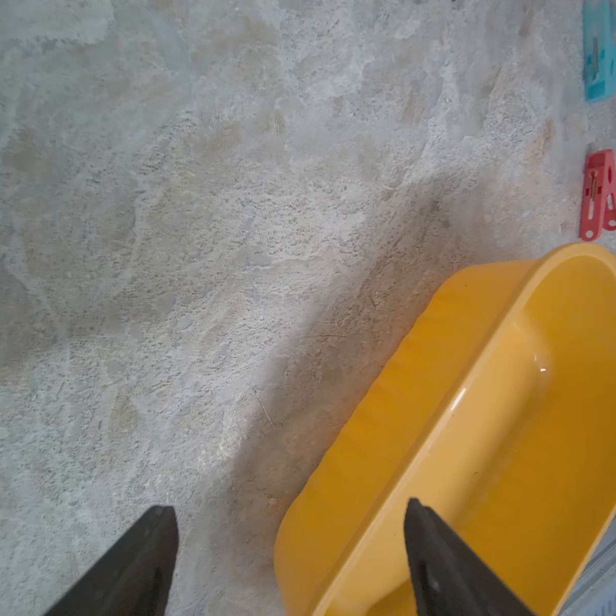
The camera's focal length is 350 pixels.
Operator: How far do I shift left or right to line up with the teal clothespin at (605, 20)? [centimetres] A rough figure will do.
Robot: 21 cm to the right.
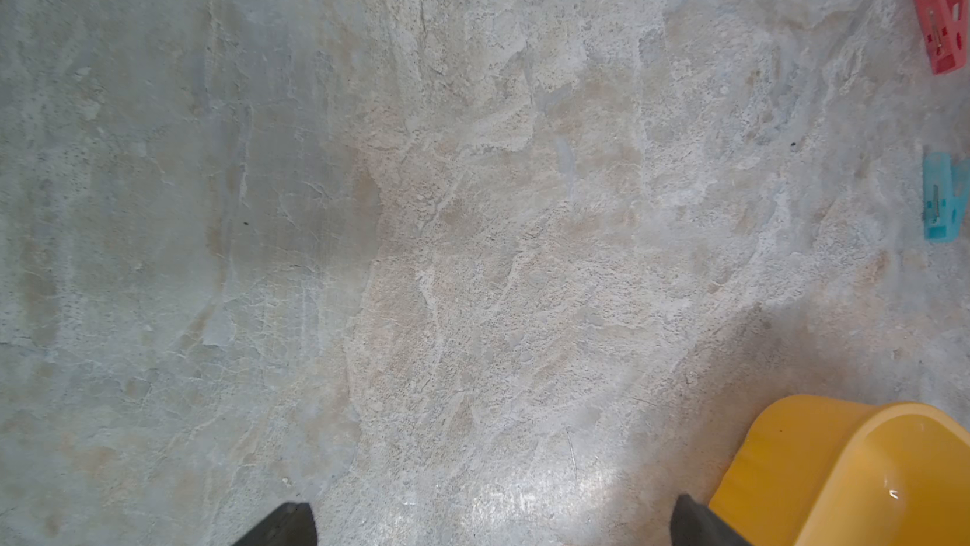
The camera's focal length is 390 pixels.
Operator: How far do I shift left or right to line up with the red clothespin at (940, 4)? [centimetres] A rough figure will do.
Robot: 29 cm to the right.
